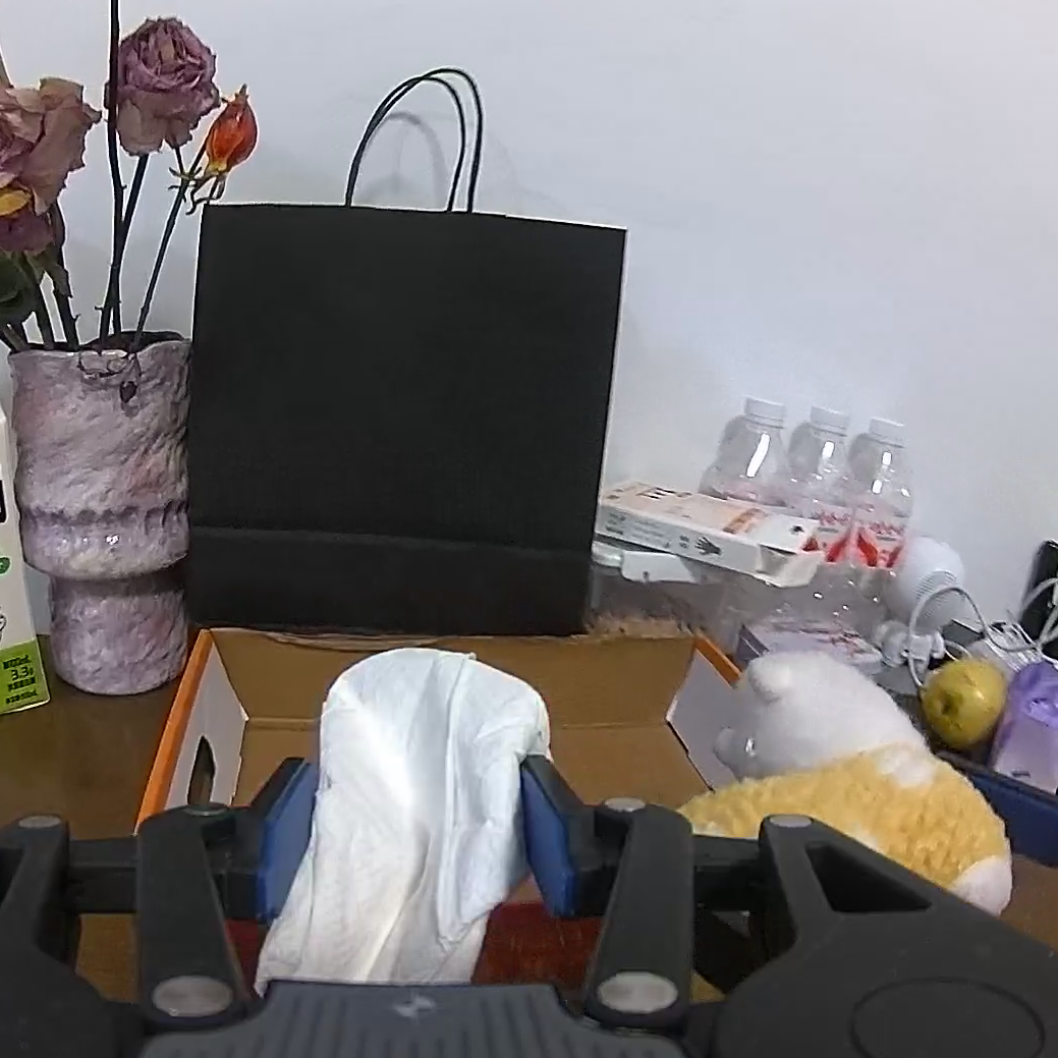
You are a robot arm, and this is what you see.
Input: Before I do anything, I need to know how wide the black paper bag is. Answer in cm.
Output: About 25.4 cm.
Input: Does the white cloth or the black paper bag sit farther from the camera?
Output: It's the black paper bag.
